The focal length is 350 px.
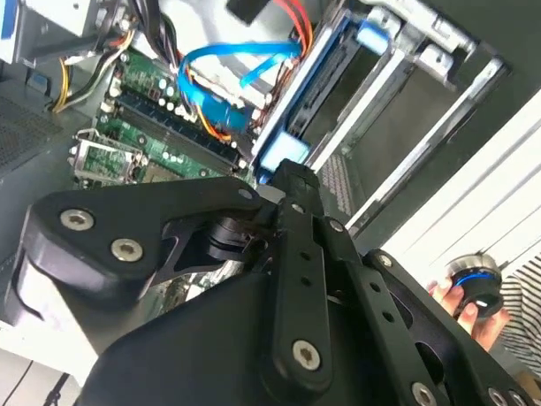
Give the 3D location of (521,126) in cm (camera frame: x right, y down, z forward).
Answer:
(26.0, -7.9, 35.9)

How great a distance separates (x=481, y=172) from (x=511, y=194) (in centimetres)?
4.8

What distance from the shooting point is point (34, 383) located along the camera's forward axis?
1286 mm

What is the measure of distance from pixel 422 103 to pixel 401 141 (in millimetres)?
32

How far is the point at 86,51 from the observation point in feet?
0.87

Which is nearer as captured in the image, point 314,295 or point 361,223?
point 314,295

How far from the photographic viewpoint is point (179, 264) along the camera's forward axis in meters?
0.10

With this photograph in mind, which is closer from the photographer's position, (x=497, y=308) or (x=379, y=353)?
(x=379, y=353)

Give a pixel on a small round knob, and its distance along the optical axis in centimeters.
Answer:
(475, 279), 42.8 centimeters

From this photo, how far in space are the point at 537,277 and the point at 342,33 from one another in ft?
2.35

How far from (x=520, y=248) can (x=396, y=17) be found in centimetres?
39.1

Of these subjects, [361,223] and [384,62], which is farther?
[361,223]

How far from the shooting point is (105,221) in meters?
0.07

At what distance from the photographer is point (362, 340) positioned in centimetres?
8.1

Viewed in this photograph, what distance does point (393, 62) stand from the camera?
0.19 meters

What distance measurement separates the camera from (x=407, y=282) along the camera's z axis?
10.9cm

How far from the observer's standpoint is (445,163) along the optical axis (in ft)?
0.65

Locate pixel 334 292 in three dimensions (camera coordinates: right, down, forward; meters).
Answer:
(0.019, 0.027, 0.106)
